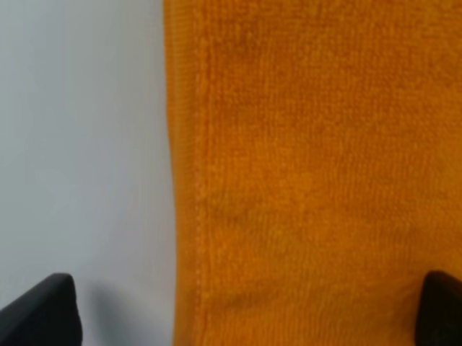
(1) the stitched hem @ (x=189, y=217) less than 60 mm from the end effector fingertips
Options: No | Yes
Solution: Yes
